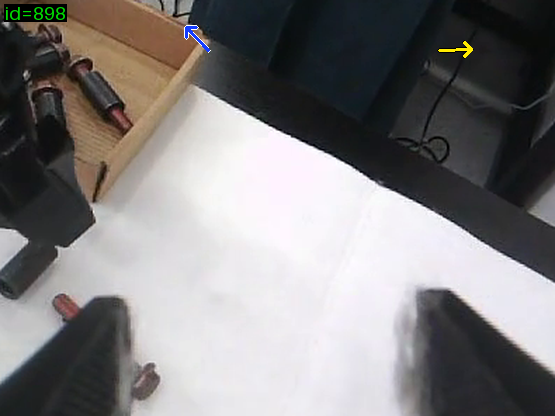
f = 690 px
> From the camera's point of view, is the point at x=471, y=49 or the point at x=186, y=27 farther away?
the point at x=471, y=49
